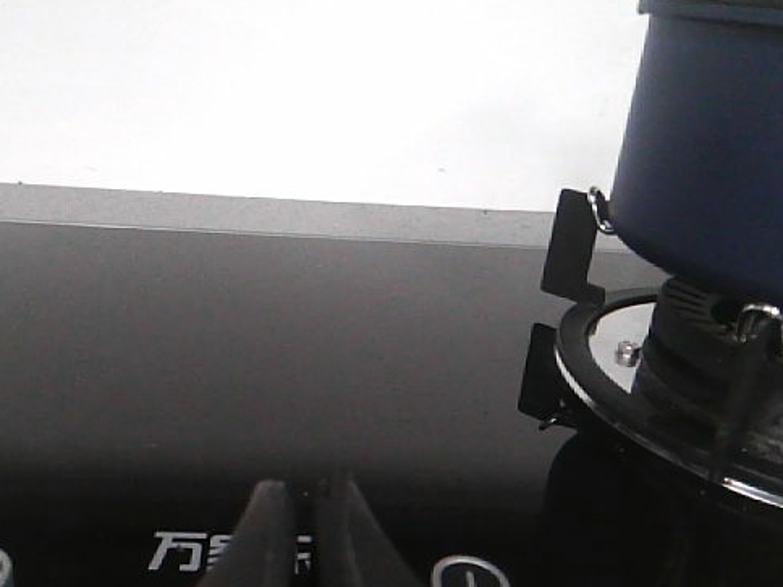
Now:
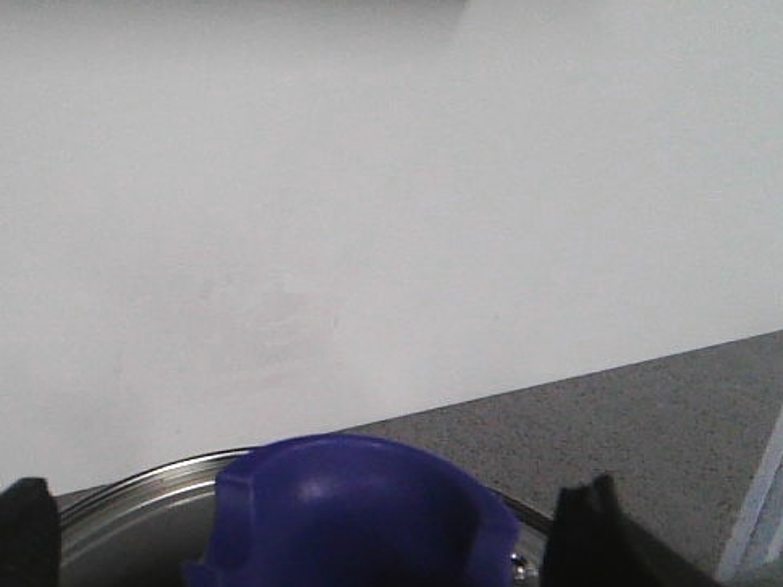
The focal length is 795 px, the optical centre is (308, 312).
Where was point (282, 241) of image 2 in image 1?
hidden
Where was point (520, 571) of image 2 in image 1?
on the gripper
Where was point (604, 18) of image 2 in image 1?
out of view
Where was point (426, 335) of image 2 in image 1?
out of view
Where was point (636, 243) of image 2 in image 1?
out of view
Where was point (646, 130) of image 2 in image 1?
out of view
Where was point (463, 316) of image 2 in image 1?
out of view
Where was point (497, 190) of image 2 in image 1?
out of view
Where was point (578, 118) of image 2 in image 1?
out of view
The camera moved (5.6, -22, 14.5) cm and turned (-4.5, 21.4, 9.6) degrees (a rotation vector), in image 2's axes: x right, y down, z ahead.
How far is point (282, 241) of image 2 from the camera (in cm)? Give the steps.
Match in image 1: hidden, so can't triangulate
Depth ≈ 41.4 cm
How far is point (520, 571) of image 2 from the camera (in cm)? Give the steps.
Match in image 1: it moves with the camera, so can't triangulate
Depth ≈ 13.7 cm
